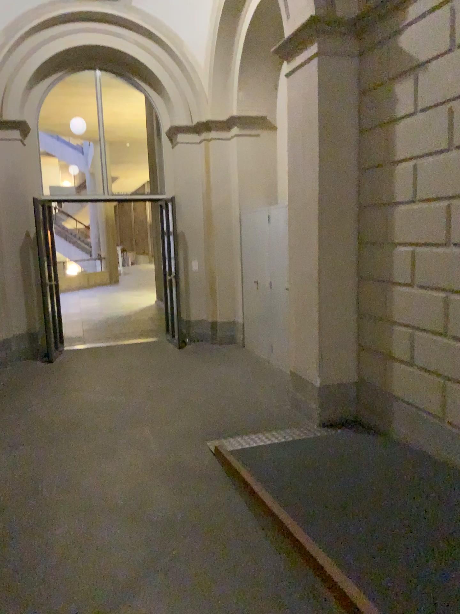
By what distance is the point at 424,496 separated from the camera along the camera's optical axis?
2752 millimetres

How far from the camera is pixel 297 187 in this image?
13.3ft

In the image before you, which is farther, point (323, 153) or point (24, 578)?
point (323, 153)

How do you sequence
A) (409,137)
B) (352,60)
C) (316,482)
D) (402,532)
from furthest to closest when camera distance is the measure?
(352,60)
(409,137)
(316,482)
(402,532)

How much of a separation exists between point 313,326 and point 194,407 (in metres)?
1.33

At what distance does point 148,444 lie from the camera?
152 inches

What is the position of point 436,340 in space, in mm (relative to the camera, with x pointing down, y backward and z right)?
(260, -3287, 1338)

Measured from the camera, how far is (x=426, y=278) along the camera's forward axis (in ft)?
10.8

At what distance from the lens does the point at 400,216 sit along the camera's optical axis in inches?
138

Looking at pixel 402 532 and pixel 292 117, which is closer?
pixel 402 532

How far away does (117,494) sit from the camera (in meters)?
3.14

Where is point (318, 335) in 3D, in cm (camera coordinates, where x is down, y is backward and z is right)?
(29, -421, 74)

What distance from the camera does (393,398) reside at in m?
3.77

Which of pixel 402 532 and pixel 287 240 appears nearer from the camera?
pixel 402 532

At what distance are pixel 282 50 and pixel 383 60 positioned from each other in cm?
91

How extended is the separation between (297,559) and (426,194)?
7.44ft

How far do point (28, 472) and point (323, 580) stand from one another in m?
2.26

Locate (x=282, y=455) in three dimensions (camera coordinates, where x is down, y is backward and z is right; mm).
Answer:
(1050, -3438, 363)

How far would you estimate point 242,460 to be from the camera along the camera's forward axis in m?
3.36

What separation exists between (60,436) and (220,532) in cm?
187

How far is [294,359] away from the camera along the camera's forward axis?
14.7 feet

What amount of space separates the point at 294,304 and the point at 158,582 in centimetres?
246

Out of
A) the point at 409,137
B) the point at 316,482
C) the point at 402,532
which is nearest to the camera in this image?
the point at 402,532
